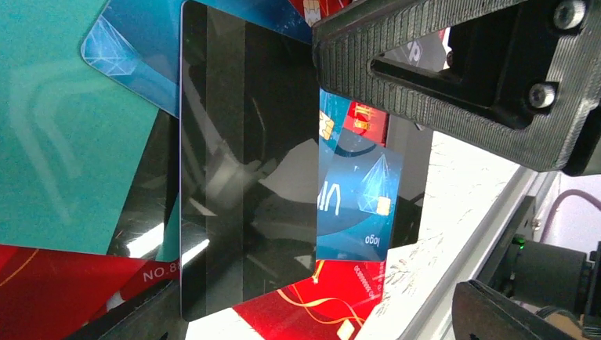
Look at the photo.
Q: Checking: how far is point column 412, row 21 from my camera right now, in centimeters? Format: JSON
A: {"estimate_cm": 8.8}
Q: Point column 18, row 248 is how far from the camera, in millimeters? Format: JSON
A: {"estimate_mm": 72}
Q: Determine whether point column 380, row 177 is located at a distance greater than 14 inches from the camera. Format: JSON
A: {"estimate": false}
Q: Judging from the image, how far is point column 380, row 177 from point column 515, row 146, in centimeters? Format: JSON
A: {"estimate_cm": 6.6}
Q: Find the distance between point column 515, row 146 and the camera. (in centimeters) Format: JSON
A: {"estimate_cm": 9.9}
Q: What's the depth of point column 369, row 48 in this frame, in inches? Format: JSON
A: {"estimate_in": 3.7}
